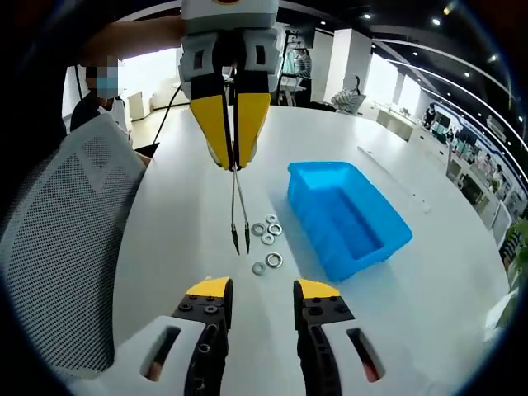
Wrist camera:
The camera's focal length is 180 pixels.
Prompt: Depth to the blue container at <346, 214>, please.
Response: 248 millimetres.

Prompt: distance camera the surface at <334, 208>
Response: 255 millimetres.

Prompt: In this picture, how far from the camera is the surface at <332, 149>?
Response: 427 millimetres.

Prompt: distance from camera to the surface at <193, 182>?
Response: 275 millimetres.

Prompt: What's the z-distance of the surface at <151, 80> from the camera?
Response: 2786 millimetres.

